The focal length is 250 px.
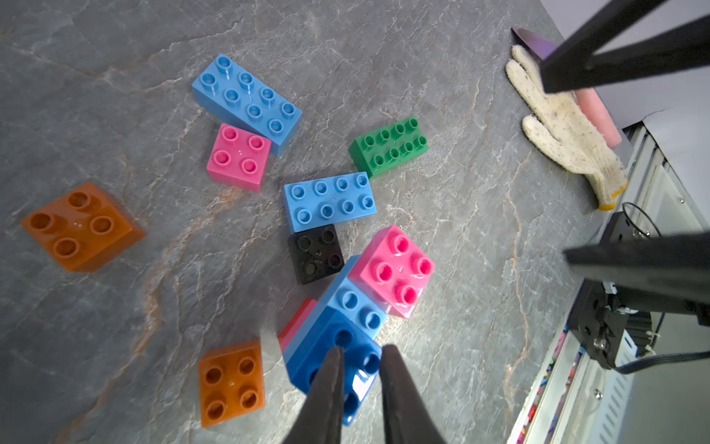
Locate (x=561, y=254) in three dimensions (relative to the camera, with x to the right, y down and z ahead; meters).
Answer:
(0.238, 0.039, 0.292)

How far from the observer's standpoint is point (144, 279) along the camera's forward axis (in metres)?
0.149

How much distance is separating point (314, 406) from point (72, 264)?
0.478 feet

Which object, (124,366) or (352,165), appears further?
(352,165)

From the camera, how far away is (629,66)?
0.083 metres

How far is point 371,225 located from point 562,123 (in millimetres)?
315

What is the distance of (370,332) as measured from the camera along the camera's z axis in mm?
120

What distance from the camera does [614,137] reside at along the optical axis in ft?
1.133

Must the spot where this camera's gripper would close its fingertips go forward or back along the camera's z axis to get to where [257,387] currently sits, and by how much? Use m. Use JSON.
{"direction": "forward", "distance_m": 0.046}

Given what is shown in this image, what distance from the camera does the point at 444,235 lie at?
0.235 metres

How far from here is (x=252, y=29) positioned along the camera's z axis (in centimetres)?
20.4

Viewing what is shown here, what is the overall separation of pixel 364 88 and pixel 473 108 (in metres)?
0.136

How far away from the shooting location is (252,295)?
16.8cm

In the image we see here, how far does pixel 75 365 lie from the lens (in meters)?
0.132

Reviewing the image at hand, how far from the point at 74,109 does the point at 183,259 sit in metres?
0.107

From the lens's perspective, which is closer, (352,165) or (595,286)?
(352,165)

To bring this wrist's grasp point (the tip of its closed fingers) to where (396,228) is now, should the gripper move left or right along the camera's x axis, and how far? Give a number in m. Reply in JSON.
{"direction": "right", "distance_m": 0.020}

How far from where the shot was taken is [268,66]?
0.203 meters

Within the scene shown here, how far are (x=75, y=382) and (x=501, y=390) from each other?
11.84 inches

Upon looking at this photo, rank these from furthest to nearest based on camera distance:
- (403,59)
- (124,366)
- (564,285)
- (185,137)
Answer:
(564,285), (403,59), (185,137), (124,366)

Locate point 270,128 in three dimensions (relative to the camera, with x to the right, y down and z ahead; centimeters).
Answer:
(-5.9, -5.8, 17.0)

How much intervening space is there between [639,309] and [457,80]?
1.071 feet

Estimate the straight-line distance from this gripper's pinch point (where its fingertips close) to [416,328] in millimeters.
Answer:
127

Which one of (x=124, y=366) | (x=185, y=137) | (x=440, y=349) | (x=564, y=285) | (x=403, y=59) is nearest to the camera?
(x=124, y=366)

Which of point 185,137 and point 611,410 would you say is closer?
point 185,137

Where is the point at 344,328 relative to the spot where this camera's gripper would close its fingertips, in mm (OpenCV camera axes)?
(-6, -7, 10)

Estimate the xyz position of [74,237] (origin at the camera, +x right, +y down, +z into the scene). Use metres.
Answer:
(-0.144, 0.009, 0.126)
